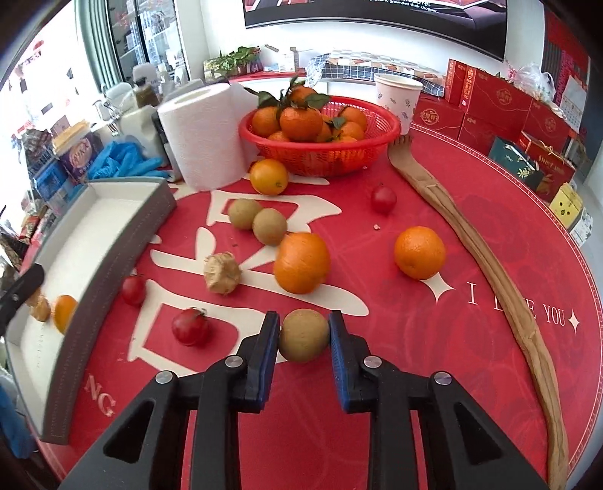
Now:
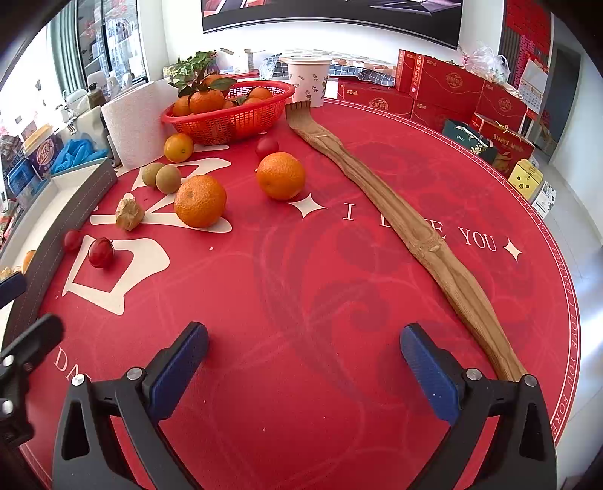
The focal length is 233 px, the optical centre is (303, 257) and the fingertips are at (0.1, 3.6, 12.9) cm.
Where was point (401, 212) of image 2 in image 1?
[511, 295]
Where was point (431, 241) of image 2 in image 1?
[530, 328]
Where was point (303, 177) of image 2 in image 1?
[444, 258]
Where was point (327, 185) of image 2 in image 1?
[449, 256]
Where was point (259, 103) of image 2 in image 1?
[374, 141]
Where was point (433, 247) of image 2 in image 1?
[531, 334]
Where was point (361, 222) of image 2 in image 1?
[482, 306]
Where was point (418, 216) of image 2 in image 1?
[521, 298]
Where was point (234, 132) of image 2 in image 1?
[339, 168]
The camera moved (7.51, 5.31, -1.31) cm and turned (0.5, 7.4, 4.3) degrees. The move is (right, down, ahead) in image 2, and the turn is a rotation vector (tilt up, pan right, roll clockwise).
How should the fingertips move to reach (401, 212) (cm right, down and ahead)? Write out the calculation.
In image 1: (511, 295)
Lens distortion: too large to triangulate
Depth ≈ 15.6 cm
Right of the camera ≈ 7.1 cm
Down from the camera ≈ -3.3 cm
From the fingertips = (right, down, depth) − fingertips = (7.1, -3.3, 15.6) − (0.1, 3.6, 12.9) = (7.0, -6.9, 2.7) cm
Between the fingers? no
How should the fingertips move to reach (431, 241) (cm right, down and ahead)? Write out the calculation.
In image 1: (530, 328)
Lens distortion: too large to triangulate
Depth ≈ 14.1 cm
Right of the camera ≈ 8.7 cm
Down from the camera ≈ -1.1 cm
From the fingertips = (right, down, depth) − fingertips = (8.7, -1.1, 14.1) − (0.1, 3.6, 12.9) = (8.6, -4.7, 1.2) cm
Between the fingers? no
